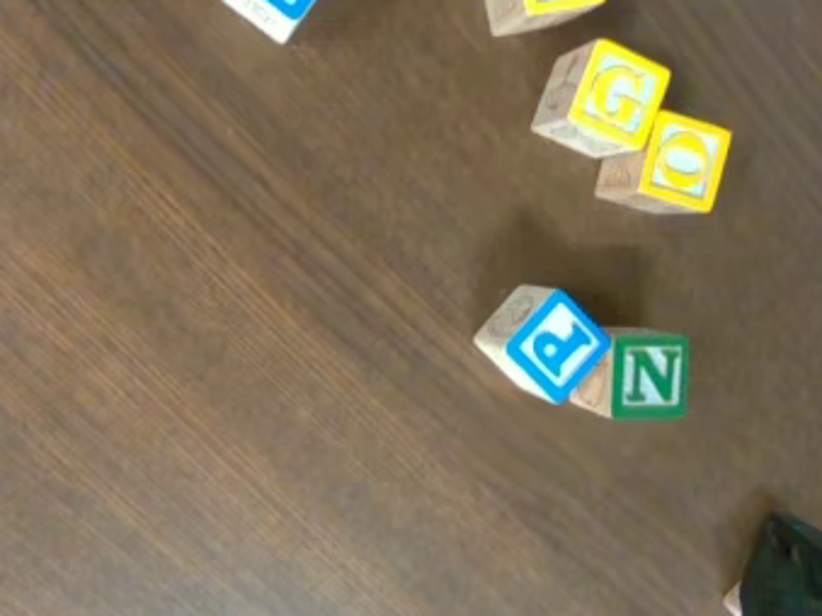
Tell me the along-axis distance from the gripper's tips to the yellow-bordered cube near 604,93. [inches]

~8.1in.

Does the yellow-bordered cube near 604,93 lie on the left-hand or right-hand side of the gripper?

Right.

